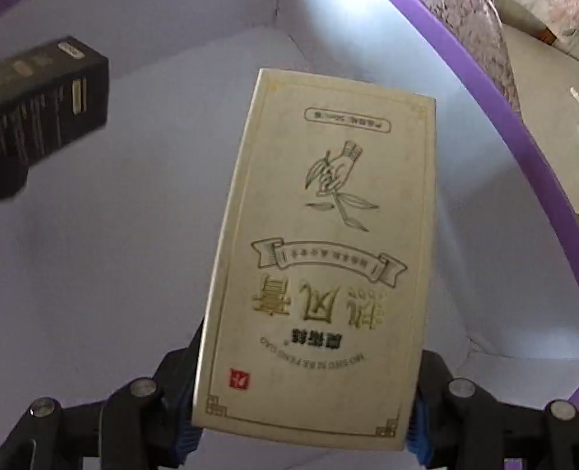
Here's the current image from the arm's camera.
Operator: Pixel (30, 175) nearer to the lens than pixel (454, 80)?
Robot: nope
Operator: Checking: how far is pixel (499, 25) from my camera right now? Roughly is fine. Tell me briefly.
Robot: 28 cm or so.
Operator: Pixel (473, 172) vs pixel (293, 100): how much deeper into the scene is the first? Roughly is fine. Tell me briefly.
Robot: About 5 cm.
